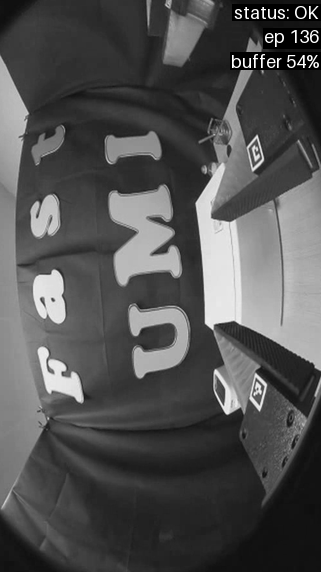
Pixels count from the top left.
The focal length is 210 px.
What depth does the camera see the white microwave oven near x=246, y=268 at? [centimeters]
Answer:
42.0 cm.
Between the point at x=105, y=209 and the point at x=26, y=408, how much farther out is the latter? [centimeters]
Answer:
76.4 cm.
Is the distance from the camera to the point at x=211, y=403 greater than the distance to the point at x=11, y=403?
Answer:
No.
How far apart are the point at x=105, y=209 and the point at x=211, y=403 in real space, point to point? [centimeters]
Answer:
95.8 cm.
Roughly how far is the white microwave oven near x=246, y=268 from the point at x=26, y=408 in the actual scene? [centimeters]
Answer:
250.9 cm.
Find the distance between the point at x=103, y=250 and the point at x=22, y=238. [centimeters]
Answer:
43.3 cm.
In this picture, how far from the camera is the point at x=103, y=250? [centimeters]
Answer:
71.8 cm.
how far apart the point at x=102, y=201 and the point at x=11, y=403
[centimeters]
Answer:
211.9 cm.
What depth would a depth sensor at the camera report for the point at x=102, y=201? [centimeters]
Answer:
70.6 cm.
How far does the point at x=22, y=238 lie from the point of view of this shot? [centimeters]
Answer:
67.7 cm.
